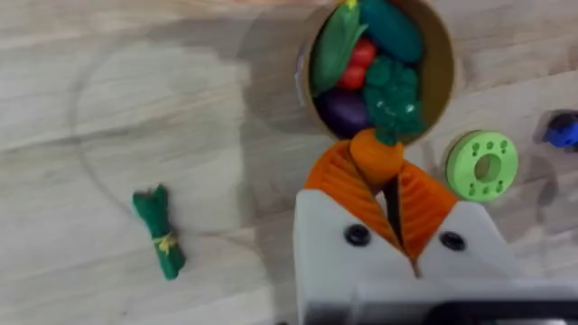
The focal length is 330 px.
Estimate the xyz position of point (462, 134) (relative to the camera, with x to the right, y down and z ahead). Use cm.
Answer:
(22.7, -4.1, 42.3)

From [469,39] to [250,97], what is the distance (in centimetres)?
28.2

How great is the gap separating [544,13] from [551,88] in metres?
0.10

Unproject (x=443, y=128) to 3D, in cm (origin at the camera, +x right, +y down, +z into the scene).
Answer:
(20.0, -4.7, 41.8)

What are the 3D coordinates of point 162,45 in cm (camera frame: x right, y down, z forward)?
(-13.4, -13.0, 35.5)

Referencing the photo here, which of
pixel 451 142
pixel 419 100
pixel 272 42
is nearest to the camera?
pixel 419 100

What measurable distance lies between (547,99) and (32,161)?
2.055 feet

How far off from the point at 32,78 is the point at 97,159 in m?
0.10

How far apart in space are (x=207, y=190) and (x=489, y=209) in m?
0.37

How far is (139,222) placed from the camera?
37.0 centimetres

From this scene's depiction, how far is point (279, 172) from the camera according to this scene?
39.0 cm

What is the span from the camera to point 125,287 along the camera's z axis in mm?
374

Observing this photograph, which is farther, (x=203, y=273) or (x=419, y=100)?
(x=203, y=273)

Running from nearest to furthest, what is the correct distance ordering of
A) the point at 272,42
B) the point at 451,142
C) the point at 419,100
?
the point at 419,100
the point at 272,42
the point at 451,142

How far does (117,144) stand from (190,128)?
0.258ft

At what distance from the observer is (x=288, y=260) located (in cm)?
40.4

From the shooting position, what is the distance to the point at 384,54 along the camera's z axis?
13.07 inches

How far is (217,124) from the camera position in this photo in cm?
37.3

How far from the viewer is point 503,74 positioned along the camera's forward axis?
423 millimetres

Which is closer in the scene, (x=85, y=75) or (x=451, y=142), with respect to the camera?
(x=85, y=75)

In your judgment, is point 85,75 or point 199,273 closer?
point 85,75

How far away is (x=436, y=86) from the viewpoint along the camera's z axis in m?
0.32

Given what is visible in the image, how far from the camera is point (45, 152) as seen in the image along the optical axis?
13.64 inches
